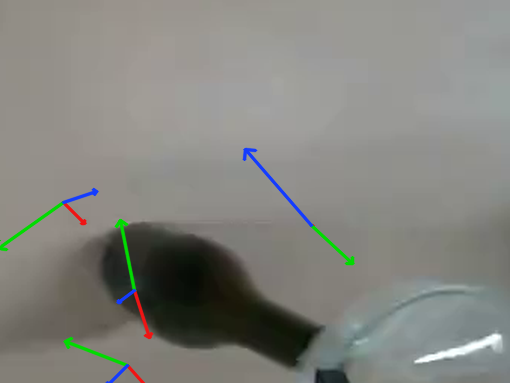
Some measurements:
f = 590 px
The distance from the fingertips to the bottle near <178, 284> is 26.1 cm.
